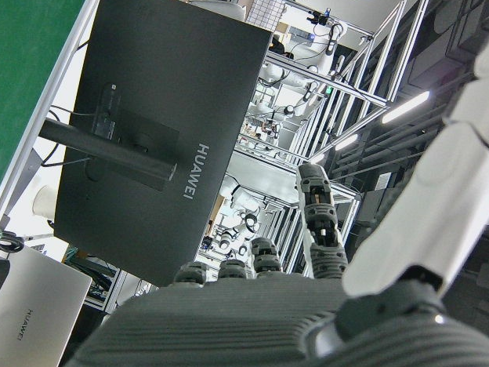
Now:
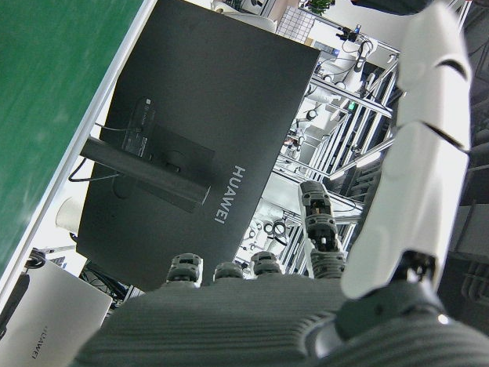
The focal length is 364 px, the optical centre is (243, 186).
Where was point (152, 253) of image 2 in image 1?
[127, 232]
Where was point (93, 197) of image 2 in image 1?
[67, 181]
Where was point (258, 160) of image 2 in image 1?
[220, 138]
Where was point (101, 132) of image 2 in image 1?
[70, 117]
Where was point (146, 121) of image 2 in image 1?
[112, 105]
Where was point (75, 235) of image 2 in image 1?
[52, 222]
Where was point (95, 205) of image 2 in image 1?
[70, 190]
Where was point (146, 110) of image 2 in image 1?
[112, 95]
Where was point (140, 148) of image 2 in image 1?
[109, 132]
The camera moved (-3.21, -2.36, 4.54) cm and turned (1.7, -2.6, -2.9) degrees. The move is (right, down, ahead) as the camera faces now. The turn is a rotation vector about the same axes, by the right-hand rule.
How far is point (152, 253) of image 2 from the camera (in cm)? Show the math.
In image 1: (127, 232)
Lens distortion: small
Corrected for the turn = (127, 232) rotated by (-1.7, 2.6, 2.9) degrees = (142, 237)
Disparity in y = 237 − 253 = -16 px
Pixels from centre = 237 − 186 = 51 px
Depth = (focal length × move down − pixels from centre × move ahead) ÷ disparity = (364 × (-2.36) − 51 × 4.54) ÷ (-16) = (-859.04 − 231.54) ÷ (-16) = -1090.58 ÷ (-16) = 68.2 cm
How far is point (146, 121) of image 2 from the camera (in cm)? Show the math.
In image 1: (112, 105)
Lens distortion: small
Corrected for the turn = (112, 105) rotated by (-1.7, 2.6, 2.9) degrees = (135, 111)
Disparity in x = 135 − 146 = -11 px
Pixels from centre = 135 − 243 = -108 px
Depth = (focal length × move right − pixels from centre × move ahead) ÷ disparity = (364 × (-3.21) − (-108) × 4.54) ÷ (-11) = (-1168.44 − (-490.32)) ÷ (-11) = -678.12 ÷ (-11) = 61.6 cm
